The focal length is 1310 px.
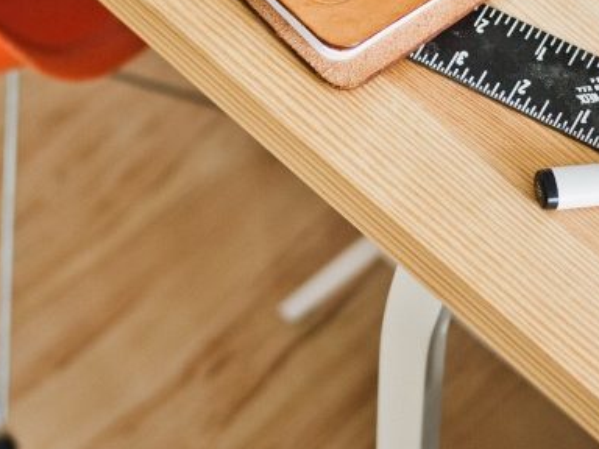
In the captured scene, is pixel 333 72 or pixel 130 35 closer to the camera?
pixel 333 72

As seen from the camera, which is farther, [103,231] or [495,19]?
[103,231]

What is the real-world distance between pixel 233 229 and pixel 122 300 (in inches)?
6.0

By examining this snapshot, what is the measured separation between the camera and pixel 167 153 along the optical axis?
4.97 feet

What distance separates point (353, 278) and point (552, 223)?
2.60 ft

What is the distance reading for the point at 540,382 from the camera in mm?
684

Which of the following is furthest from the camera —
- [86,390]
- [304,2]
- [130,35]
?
[86,390]

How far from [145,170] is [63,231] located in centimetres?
12

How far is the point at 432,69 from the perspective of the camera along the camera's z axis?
73cm

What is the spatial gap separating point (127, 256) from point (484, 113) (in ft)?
2.60

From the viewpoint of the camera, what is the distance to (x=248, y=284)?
1.46m

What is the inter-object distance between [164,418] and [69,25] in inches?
19.8

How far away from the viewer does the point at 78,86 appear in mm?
1545

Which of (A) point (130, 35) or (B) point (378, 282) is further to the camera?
(B) point (378, 282)

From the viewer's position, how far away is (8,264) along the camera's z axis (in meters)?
1.28

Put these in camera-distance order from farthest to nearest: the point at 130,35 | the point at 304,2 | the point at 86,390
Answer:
the point at 86,390, the point at 130,35, the point at 304,2

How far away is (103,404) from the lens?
1.37 metres

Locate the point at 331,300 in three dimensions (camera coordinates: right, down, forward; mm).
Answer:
(34, 83, 1466)

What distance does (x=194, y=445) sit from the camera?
4.48 feet

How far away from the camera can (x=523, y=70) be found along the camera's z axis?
0.73m

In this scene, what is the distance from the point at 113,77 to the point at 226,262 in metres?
0.26

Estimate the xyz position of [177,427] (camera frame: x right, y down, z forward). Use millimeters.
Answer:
(-128, 212, 1370)

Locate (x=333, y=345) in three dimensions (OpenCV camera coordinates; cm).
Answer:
(4, 13, 144)
